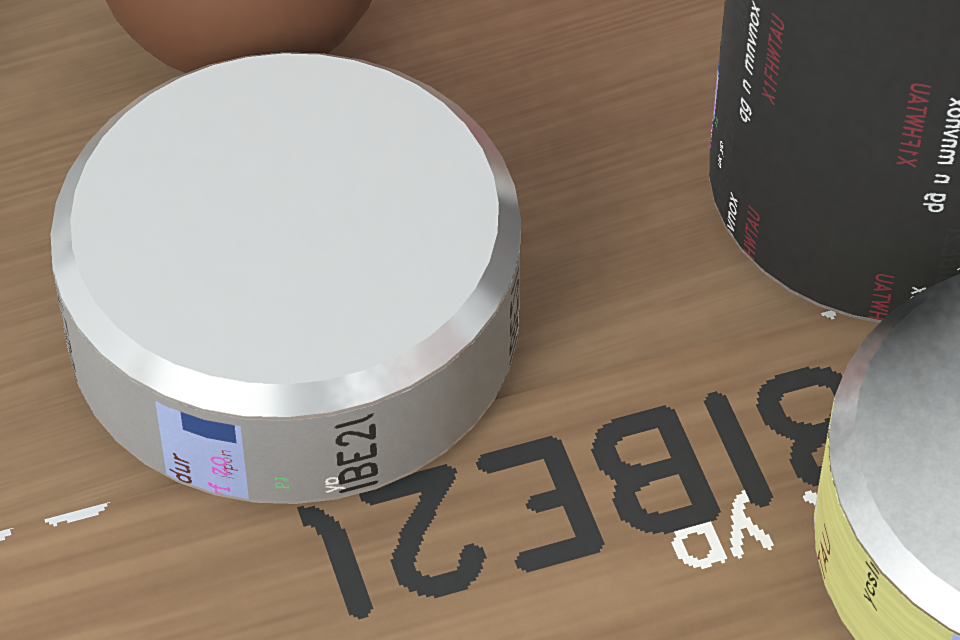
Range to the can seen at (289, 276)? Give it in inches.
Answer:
Approx. 19.6 inches.
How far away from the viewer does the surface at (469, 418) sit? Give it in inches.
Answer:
Approx. 20.1 inches.
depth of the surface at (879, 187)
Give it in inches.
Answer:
Approx. 19.7 inches.
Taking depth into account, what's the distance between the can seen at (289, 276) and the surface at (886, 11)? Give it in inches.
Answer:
Approx. 4.5 inches.
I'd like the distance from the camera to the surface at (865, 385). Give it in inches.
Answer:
Approx. 19.0 inches.
